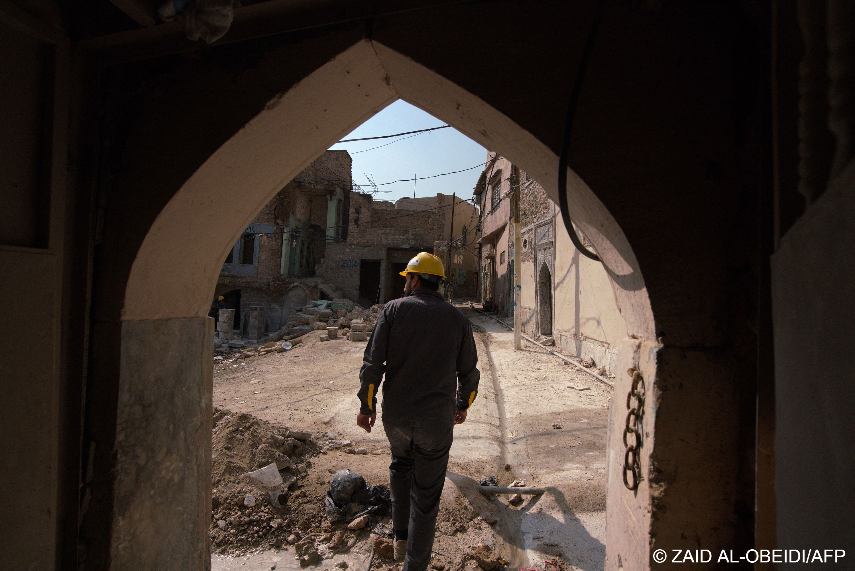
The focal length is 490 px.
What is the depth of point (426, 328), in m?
2.408
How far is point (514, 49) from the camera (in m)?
1.792
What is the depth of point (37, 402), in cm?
186.5
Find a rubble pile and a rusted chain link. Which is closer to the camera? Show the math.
Rubble pile: pixel (278, 501), depth: about 271.8 cm
Rusted chain link: pixel (634, 431), depth: about 175.4 cm
Comparison: 175.4 < 271.8
Closer: rusted chain link
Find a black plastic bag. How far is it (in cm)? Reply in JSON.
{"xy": [342, 493], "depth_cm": 271.2}
